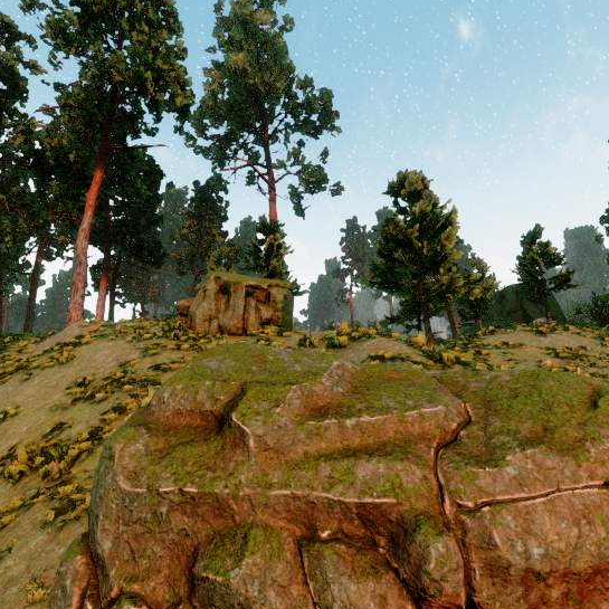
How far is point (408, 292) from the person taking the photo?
21.0m

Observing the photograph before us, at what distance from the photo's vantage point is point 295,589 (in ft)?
7.91

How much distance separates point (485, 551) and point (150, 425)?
112 inches

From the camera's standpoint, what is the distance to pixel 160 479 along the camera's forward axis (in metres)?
2.88

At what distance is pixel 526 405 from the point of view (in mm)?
3314

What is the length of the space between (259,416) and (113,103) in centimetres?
2975

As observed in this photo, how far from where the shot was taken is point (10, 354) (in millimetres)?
14102

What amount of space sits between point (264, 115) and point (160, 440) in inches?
2336

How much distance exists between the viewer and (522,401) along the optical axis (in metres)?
3.38

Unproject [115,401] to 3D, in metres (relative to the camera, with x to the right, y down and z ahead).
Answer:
(-4.50, 2.31, 8.55)

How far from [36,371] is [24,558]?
280 inches

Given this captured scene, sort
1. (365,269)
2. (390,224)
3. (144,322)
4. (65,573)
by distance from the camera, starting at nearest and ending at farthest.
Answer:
(65,573) → (144,322) → (390,224) → (365,269)

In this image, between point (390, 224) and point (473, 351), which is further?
point (390, 224)

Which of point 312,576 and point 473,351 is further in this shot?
point 473,351

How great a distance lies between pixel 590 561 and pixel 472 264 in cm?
4878

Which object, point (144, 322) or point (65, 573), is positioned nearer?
point (65, 573)

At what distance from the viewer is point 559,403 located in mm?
3261

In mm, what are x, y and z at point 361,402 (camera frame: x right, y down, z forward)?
(533, 921, 3359)

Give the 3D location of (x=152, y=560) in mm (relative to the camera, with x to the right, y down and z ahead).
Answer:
(-1141, 1920, 2706)

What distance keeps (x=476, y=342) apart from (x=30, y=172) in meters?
34.2

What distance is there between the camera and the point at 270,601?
236 centimetres

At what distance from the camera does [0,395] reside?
10425mm

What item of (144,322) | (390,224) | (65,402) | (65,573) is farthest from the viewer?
(390,224)
